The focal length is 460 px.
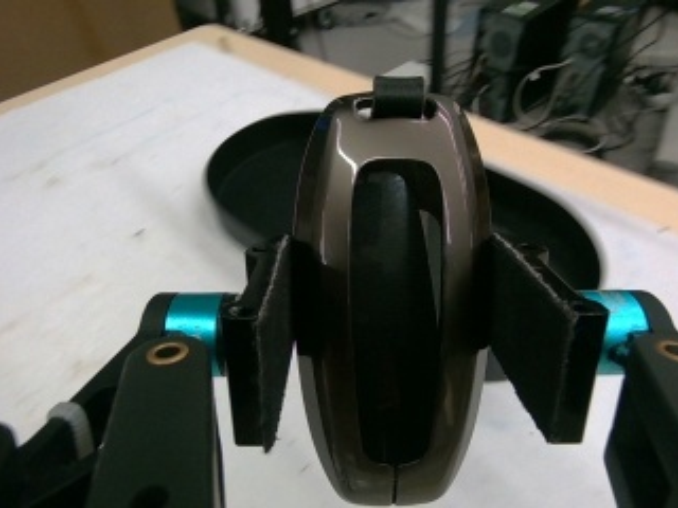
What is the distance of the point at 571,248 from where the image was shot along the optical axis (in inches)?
11.57

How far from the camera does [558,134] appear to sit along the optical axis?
62.07 inches

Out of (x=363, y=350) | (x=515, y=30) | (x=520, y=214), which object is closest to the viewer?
(x=363, y=350)

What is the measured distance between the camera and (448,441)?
10.4 cm

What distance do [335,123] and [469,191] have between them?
0.034m

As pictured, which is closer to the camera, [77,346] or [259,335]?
[259,335]

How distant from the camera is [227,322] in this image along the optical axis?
0.070m

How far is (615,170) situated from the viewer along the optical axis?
388 mm

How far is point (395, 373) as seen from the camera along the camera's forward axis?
0.324ft

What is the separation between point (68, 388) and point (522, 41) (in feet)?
5.182

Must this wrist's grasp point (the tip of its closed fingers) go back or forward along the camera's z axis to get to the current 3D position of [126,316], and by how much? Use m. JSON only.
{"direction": "forward", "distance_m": 0.183}

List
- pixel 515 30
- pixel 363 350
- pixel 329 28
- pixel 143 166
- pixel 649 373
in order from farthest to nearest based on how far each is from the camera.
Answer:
pixel 329 28 → pixel 515 30 → pixel 143 166 → pixel 363 350 → pixel 649 373

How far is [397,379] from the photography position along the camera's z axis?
99 millimetres

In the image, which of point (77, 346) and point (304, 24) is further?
point (304, 24)

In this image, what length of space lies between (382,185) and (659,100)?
202.5 centimetres

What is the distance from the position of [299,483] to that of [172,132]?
1.178 feet

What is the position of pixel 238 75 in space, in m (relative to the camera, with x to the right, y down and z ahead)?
(-0.117, -0.209, 0.536)

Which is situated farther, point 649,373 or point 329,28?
point 329,28

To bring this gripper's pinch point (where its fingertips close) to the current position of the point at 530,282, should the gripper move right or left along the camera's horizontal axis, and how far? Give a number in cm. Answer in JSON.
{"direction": "right", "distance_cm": 2.4}

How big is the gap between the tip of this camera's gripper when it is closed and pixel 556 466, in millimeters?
168

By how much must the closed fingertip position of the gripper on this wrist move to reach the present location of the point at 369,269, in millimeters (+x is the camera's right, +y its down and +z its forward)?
(-3, -3, -15)

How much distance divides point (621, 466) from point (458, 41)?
217.8cm

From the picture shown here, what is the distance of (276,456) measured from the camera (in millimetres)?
228

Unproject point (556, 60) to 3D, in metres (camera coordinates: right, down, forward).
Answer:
(0.753, -0.672, 1.580)

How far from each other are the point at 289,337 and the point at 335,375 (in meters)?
0.015

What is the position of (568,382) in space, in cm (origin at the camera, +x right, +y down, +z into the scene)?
(3.6, 2.0, 7.2)

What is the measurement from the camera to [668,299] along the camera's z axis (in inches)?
11.01
